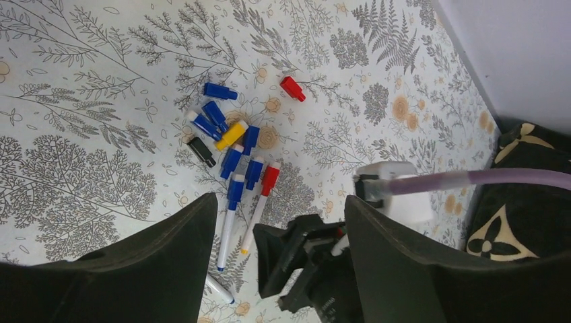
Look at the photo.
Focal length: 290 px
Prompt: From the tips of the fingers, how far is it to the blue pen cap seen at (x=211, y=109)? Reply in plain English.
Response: Roughly 17.6 cm.

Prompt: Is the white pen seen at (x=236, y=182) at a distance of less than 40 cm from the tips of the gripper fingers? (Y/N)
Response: Y

